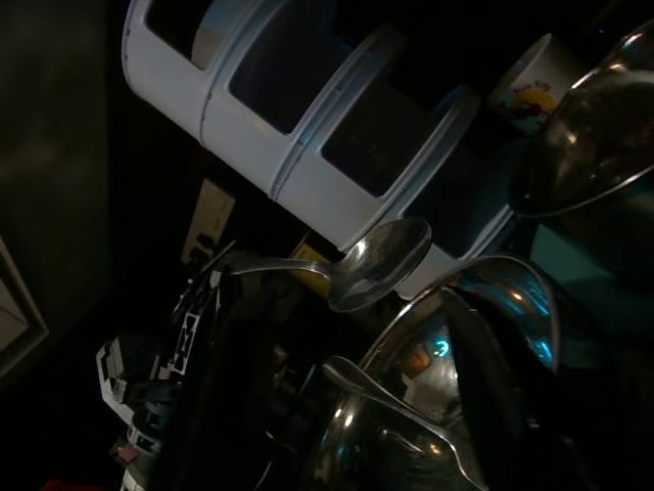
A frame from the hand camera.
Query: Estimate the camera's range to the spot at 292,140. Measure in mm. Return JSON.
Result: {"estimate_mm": 400}
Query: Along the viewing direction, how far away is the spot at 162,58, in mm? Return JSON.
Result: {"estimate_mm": 397}
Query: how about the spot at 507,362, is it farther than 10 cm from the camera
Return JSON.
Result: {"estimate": false}
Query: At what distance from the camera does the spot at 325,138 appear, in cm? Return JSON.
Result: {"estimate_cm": 39.2}
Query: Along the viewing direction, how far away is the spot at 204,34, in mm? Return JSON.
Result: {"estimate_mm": 392}
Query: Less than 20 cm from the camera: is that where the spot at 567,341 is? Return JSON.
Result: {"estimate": true}
